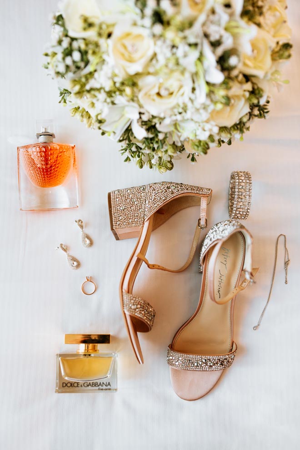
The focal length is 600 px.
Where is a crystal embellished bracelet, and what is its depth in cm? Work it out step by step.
Pixel: (240, 194)
Endpoints: (238, 219), (241, 170)
Apparent span = sqrt((241 - 238)^2 + (219 - 170)^2) = 49 px
Physical span ≈ 6.4 cm
Distance from the camera = focal length * physical span / apparent span = 600 * 6.4 / 49 = 78.4 cm
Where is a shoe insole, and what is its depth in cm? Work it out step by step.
Pixel: (210, 312)
Endpoints: (197, 353), (239, 232)
Apparent span = sqrt((239 - 197)^2 + (353 - 232)^2) = 128 px
Physical span ≈ 16.5 cm
Distance from the camera = focal length * physical span / apparent span = 600 * 16.5 / 128 = 77.3 cm
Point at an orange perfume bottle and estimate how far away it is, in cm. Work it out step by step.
Pixel: (47, 173)
Endpoints: (44, 120), (49, 208)
Apparent span = sqrt((49 - 44)^2 + (208 - 120)^2) = 88 px
Physical span ≈ 11.5 cm
Distance from the camera = focal length * physical span / apparent span = 600 * 11.5 / 88 = 78.4 cm
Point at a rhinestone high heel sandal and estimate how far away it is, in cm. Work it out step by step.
Pixel: (141, 225)
Endpoints: (138, 360), (161, 183)
Apparent span = sqrt((161 - 138)^2 + (360 - 183)^2) = 178 px
Physical span ≈ 22.4 cm
Distance from the camera = focal length * physical span / apparent span = 600 * 22.4 / 178 = 75.5 cm
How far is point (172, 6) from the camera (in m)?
0.555
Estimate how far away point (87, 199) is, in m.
0.803
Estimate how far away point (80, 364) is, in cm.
75.8
